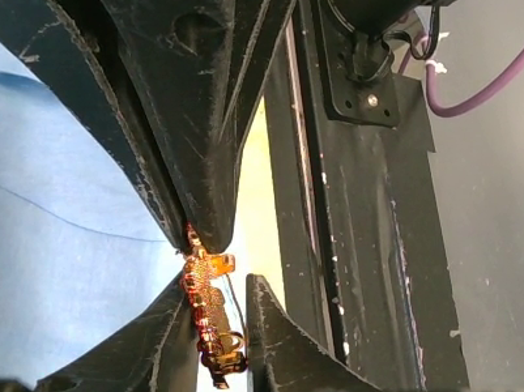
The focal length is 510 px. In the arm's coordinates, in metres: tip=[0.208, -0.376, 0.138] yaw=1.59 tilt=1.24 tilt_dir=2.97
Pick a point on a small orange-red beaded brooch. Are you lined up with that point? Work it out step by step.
Small orange-red beaded brooch: pixel (208, 319)
Where the gripper would land if lowered straight down: (108, 323)
Offset right in the image ~ -0.013 m (as if seen from straight overhead; perspective puts the point's pixel right of the landing spot)
Offset up in the image ~ -0.013 m
Image right, in the arm's axes = (cos(yaw), sin(yaw)) = (cos(1.59), sin(1.59)) = (-0.019, 1.000)
Image up, in the arm's axes = (-sin(yaw), cos(yaw)) = (-1.000, -0.019)
Move = offset right * image right + offset up * image up = -0.013 * (-0.019, 1.000) + (-0.013) * (-1.000, -0.019) = (0.013, -0.013) m
Goal = tip + move = (0.208, -0.376) + (0.013, -0.013) = (0.221, -0.389) m
Distance to move = sqrt(0.013**2 + (-0.013)**2) = 0.018 m
Lined up (within 0.02 m)? 0.018 < 0.02, so yes
